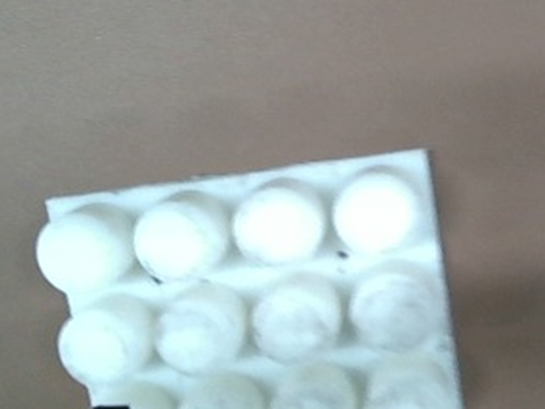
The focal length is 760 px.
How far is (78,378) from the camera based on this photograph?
0.264 m

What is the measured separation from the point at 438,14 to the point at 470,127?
0.038m

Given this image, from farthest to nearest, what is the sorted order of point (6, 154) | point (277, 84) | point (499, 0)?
point (6, 154), point (277, 84), point (499, 0)

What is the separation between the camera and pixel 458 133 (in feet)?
0.781

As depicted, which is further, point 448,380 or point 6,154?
point 6,154

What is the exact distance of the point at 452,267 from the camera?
0.818 ft

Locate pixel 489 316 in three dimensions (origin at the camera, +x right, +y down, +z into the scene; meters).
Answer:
(0.073, 0.038, 0.250)

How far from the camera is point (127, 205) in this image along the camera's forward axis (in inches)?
10.40

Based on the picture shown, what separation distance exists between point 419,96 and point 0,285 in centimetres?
16.0

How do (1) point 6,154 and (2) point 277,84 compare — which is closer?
(2) point 277,84

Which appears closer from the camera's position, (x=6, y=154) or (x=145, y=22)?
(x=145, y=22)

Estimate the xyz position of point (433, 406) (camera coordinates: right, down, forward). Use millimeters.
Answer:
(52, 65, 244)

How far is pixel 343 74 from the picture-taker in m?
0.242

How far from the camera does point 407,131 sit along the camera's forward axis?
0.793ft

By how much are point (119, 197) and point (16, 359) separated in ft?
0.239

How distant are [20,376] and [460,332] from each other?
0.515ft

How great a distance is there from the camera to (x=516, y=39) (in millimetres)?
227

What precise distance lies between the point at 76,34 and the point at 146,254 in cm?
7.6

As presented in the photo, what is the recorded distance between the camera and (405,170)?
0.241 meters

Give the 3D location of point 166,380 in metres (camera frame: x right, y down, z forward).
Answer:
(-0.034, 0.059, 0.270)

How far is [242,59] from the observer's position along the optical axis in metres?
0.248

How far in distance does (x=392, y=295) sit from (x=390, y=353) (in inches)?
1.03

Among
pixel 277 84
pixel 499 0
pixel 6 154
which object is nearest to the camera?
pixel 499 0
